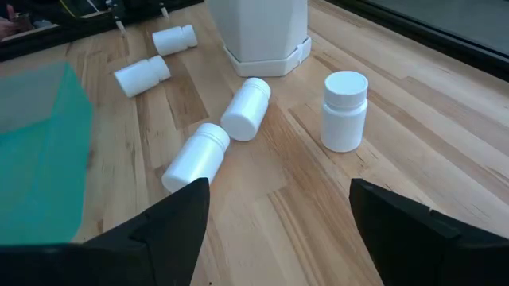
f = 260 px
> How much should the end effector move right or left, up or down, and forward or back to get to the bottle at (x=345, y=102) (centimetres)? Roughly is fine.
right: 6, up: 1, forward: 12
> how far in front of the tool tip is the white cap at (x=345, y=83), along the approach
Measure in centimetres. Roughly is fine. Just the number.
13
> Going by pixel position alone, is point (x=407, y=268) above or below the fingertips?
below
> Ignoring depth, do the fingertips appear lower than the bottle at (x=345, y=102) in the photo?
yes
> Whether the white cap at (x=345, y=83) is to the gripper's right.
yes
